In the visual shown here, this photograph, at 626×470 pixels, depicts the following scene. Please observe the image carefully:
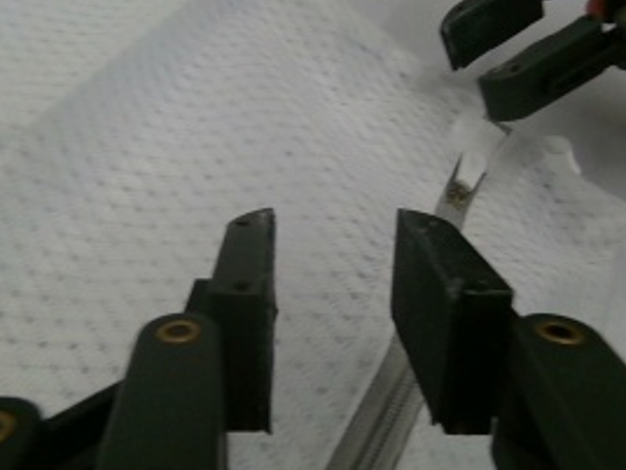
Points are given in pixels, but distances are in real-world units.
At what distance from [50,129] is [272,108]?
3.03 inches

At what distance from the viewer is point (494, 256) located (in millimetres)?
197

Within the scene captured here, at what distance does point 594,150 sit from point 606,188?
0.02 m

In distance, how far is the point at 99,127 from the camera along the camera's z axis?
157 millimetres

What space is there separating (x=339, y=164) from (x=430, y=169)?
0.132ft

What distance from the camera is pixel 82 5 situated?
6.98 inches

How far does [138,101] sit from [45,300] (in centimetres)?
7.4

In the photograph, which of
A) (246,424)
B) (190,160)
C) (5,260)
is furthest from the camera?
(190,160)

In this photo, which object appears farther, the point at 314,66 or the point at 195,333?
the point at 314,66

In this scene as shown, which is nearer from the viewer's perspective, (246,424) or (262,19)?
(246,424)

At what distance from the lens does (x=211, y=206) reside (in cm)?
16.0

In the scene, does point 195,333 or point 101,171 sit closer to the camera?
point 195,333

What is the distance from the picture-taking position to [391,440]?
0.15m

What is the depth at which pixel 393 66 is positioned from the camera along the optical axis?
8.83 inches

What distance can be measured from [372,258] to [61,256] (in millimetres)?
98

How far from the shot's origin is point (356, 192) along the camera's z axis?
0.608 feet

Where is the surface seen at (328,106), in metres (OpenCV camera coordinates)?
(0.006, -0.050, 0.200)

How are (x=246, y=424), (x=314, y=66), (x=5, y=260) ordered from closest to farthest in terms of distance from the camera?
(x=246, y=424)
(x=5, y=260)
(x=314, y=66)

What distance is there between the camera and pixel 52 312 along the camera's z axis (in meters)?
0.13

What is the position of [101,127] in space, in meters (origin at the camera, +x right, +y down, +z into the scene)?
(-0.067, -0.034, 0.158)

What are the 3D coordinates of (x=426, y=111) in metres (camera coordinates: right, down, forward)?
(0.048, -0.053, 0.219)

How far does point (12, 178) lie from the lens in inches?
5.44

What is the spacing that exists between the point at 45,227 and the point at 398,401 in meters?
0.12
